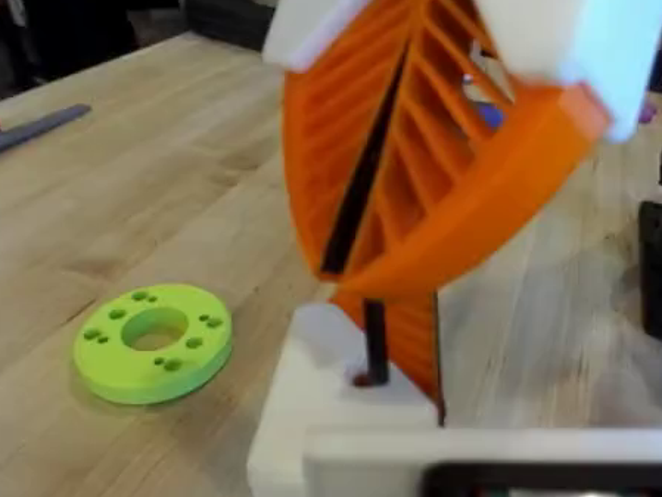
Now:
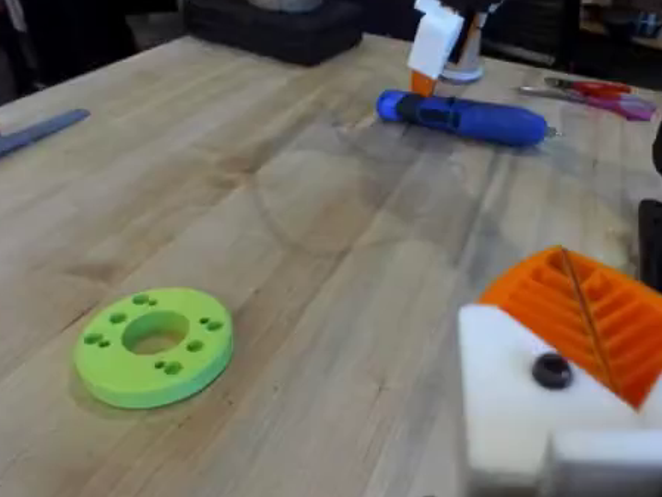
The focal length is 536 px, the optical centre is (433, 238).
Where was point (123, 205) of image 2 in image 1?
[123, 201]
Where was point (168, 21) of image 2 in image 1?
[171, 17]
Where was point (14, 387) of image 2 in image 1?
[12, 382]
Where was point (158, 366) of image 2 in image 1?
[157, 362]
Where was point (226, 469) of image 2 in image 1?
[224, 466]
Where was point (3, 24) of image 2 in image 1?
[3, 18]
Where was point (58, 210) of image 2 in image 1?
[57, 205]
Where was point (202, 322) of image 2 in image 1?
[202, 319]
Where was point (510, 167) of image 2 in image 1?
hidden
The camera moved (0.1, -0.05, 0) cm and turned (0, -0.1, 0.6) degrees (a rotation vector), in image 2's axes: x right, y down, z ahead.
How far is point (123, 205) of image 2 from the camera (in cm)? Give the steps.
In image 1: (123, 201)
Lens distortion: small
Without the rotation = (123, 201) rotated by (0, 0.1, -0.6) degrees = (124, 204)
Parallax in x = 124 − 123 = 1 px, too small to triangulate
Estimated depth ≈ 47.4 cm
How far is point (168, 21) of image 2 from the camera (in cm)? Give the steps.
In image 1: (171, 17)
Lens distortion: small
Without the rotation = (171, 17) rotated by (0, 0.1, -0.6) degrees = (170, 20)
Parallax in x = 170 − 168 = 2 px, too small to triangulate
Estimated depth ≈ 197.1 cm
